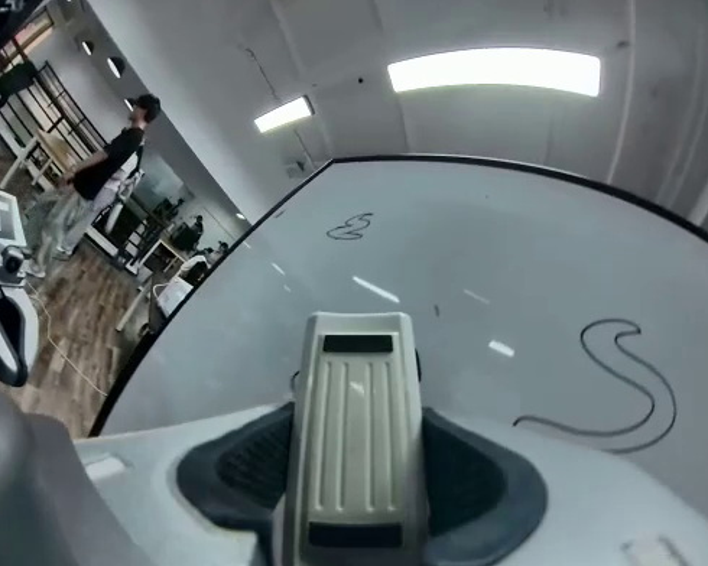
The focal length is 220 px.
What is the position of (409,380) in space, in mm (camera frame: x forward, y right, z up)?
(86, 24, -42)

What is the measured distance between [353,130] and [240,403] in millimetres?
3471

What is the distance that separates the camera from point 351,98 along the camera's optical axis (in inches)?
93.61

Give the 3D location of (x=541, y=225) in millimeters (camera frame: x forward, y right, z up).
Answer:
(189, 200, 65)

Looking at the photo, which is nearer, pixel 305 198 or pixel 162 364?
pixel 162 364

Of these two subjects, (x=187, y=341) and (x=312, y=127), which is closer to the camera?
(x=187, y=341)

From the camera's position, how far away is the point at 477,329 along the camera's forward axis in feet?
0.508

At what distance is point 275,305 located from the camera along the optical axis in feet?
0.849

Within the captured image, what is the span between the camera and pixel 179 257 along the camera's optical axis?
3911 mm

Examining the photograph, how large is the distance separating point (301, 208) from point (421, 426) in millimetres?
409

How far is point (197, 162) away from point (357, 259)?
4.778m

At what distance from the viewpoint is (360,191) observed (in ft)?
1.192

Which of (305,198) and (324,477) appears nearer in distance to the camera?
(324,477)

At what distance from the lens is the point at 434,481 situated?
0.198 feet

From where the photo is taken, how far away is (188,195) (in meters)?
3.851

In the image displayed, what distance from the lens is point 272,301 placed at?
265mm

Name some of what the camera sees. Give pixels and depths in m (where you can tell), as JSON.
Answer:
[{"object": "eraser", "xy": [356, 436], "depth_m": 0.071}, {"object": "snake scribble", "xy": [630, 368]}]

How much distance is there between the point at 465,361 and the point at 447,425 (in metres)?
0.089
